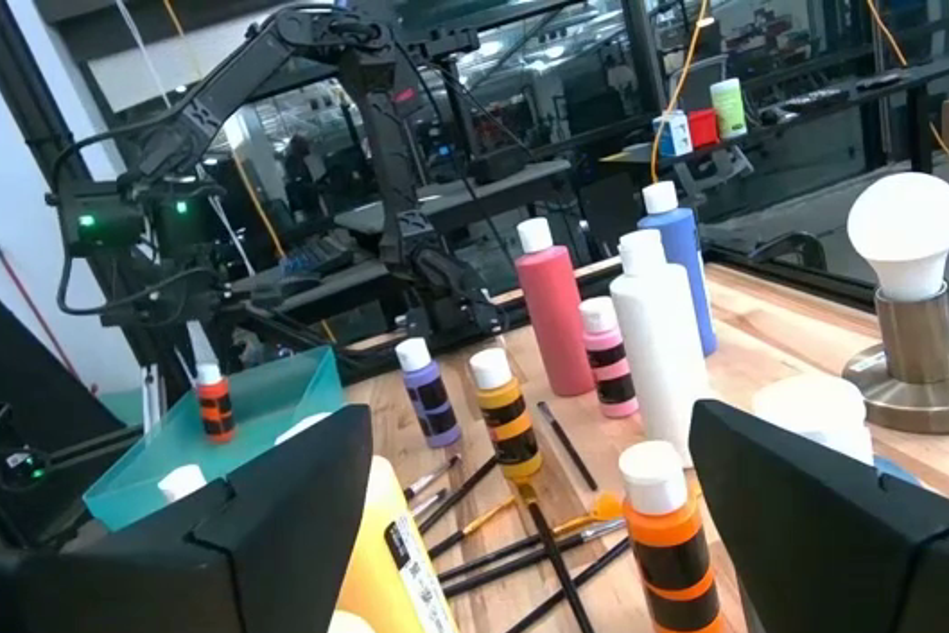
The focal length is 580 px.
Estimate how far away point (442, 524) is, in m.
0.42
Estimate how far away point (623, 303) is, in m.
0.37
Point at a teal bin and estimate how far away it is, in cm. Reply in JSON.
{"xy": [286, 391], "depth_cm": 67.1}
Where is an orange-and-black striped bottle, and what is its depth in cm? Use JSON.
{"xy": [501, 395], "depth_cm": 41.8}
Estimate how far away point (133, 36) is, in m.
3.15
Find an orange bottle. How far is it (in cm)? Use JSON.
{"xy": [661, 504], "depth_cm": 24.8}
